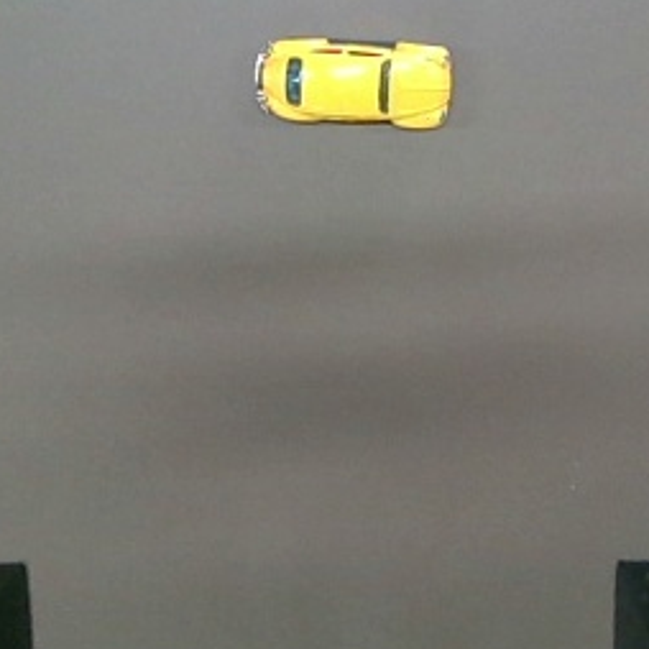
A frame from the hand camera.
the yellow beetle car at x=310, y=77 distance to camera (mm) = 540
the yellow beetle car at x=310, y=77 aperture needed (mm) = 44
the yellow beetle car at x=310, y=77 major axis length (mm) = 108
